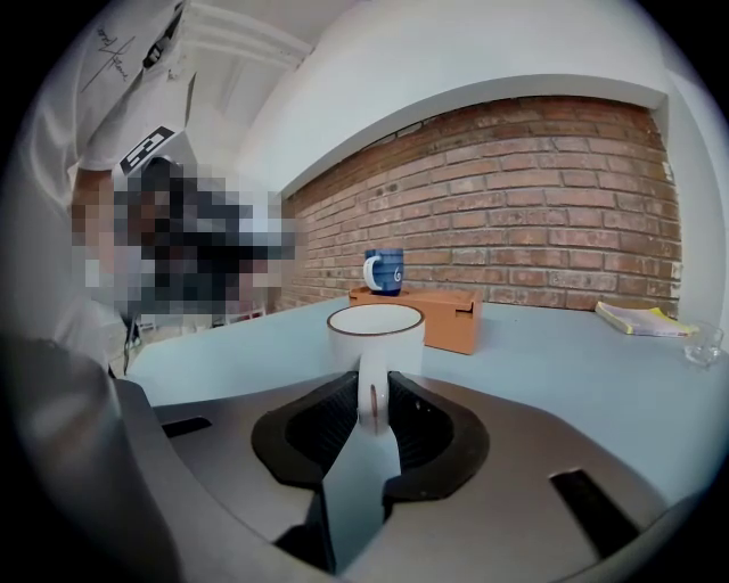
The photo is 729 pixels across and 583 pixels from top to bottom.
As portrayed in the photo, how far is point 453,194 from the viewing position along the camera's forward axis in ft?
1.613

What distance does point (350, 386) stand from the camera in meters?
0.095

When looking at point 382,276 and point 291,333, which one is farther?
point 291,333

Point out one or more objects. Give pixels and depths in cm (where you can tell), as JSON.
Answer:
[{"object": "small clear glass", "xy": [703, 341]}, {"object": "orange tray", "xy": [440, 311], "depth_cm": 24.0}, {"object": "white cup", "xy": [375, 330]}, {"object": "booklet", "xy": [643, 318]}, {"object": "blue mug", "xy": [385, 271], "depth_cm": 30.7}]

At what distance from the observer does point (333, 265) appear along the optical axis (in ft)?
3.060

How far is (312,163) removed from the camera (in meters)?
0.725

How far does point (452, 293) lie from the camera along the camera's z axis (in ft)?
1.046

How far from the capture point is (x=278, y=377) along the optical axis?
0.199 m

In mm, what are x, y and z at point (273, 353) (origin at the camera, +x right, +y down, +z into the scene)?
(-163, 107, 261)

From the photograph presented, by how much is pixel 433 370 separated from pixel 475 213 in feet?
1.635

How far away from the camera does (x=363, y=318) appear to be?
151mm

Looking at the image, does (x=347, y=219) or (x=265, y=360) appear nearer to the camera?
(x=265, y=360)

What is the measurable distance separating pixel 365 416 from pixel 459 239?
564 millimetres

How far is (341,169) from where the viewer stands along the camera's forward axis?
0.790m

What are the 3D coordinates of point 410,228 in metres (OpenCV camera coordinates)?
(0.153, -0.234, 0.614)

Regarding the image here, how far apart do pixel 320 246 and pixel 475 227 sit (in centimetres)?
81.1

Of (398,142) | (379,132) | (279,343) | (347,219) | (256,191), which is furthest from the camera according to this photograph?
(256,191)

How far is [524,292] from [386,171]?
671 millimetres
